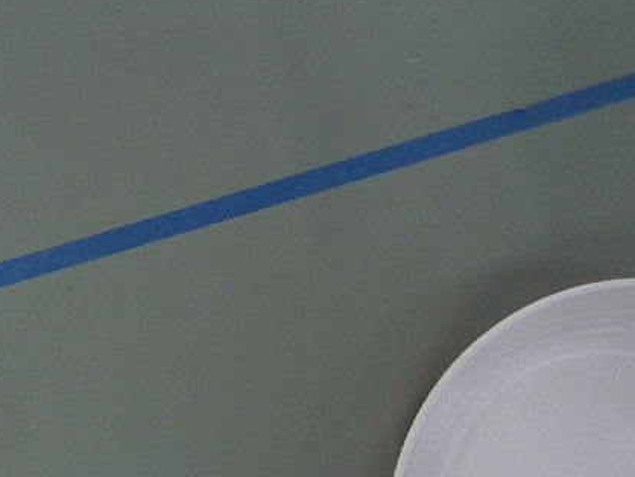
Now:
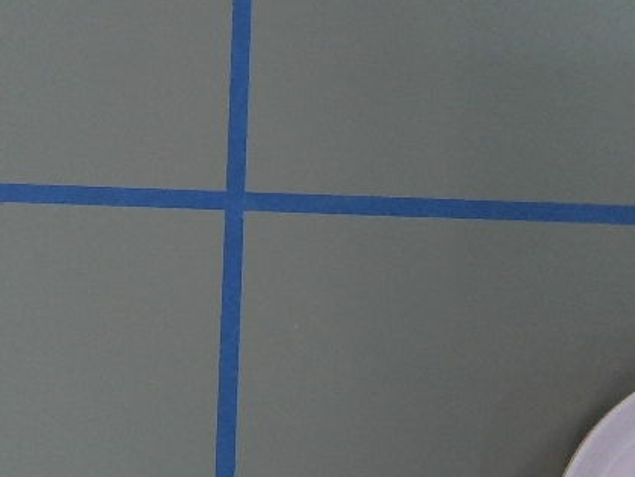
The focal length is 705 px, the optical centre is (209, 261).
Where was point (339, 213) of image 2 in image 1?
[43, 275]
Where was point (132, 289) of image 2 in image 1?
out of view
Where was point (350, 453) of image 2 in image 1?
out of view
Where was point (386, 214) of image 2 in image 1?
[100, 259]
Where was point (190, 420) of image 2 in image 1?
out of view
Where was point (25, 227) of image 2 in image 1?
out of view
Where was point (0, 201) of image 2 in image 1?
out of view
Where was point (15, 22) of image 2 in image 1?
out of view
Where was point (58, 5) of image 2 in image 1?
out of view
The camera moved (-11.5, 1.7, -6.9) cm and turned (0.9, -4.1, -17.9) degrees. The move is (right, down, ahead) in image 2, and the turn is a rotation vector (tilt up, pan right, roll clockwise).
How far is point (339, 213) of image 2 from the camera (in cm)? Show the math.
Same point in image 1: (43, 275)
Lens distortion: small
Without the rotation = (43, 275) rotated by (-0.9, 4.1, 17.9) degrees = (97, 242)
Parallax in x = 97 − 339 = -242 px
Pixels from centre = 97 − 209 = -112 px
Depth = (focal length × move right − pixels from centre × move ahead) / parallax = (705 × (-11.5) − (-112) × (-6.9)) / (-242) = (-8107.5 − 772.8) / (-242) = -8880.3 / (-242) = 36.7 cm
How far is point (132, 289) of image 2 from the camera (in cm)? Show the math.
Same point in image 1: out of view, so can't triangulate
Depth by eye ≈ 36.8 cm
